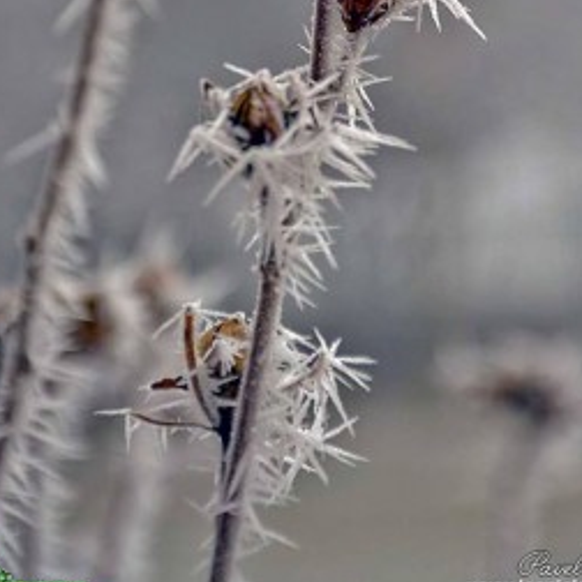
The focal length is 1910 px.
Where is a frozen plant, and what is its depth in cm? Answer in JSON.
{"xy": [532, 426], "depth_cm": 59.3}
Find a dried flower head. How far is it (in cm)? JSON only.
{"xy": [527, 379], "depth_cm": 60.5}
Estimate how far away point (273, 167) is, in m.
0.340
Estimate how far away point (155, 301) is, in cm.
56.6
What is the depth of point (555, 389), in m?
0.603
